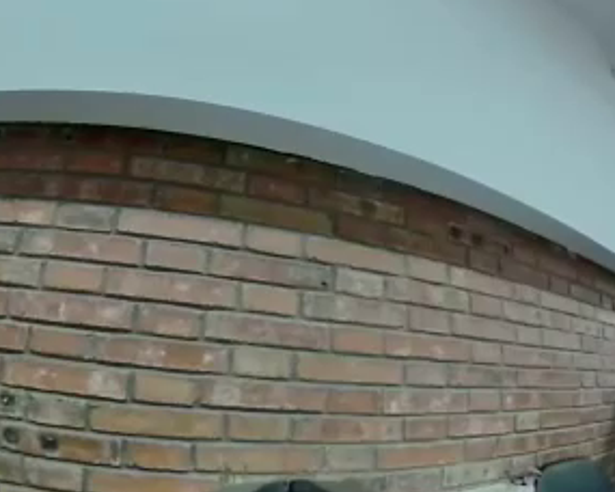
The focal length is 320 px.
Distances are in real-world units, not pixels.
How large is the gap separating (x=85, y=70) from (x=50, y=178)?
0.21m

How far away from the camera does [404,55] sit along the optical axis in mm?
720

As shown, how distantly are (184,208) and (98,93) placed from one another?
0.802 ft

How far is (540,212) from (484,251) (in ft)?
0.55

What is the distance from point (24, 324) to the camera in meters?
0.43

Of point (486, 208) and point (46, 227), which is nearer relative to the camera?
point (46, 227)

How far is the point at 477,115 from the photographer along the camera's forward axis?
29.19 inches

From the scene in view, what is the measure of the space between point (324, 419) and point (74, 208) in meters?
0.60

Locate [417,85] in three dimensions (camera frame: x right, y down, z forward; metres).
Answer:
(0.237, -0.356, 0.695)

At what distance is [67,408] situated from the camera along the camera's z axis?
40.6 centimetres

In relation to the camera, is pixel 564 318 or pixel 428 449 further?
pixel 564 318

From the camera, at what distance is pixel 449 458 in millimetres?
587

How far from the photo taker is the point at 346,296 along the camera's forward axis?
63.1 cm

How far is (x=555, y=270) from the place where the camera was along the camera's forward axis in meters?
0.89

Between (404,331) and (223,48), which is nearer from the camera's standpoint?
(223,48)

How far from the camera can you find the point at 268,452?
0.48 m

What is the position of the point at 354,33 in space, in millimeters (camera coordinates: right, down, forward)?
(106, -471, 689)

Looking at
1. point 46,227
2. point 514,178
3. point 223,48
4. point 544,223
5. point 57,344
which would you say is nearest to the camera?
point 57,344

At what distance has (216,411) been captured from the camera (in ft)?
1.59

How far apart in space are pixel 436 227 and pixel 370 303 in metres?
0.27

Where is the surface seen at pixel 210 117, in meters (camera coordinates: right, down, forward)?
(-0.161, -0.224, 0.547)

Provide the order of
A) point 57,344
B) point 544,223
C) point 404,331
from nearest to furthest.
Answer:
1. point 57,344
2. point 404,331
3. point 544,223

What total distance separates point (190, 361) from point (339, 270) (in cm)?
33.0
